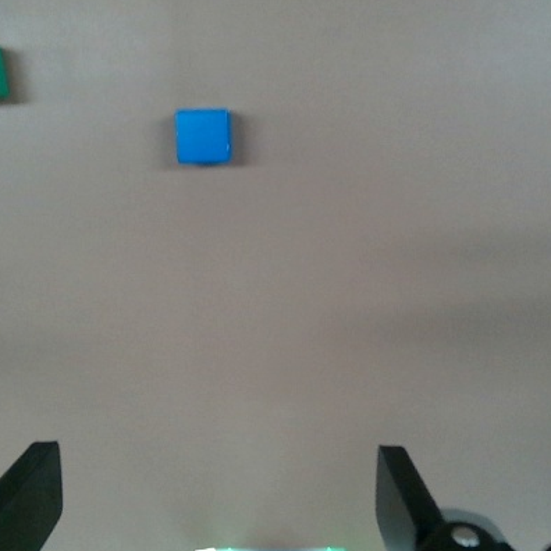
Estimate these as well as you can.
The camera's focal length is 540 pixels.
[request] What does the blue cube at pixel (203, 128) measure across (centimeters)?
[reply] That'd be about 4.9 centimeters.
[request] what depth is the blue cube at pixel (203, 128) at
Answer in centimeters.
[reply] Roughly 50.0 centimeters.
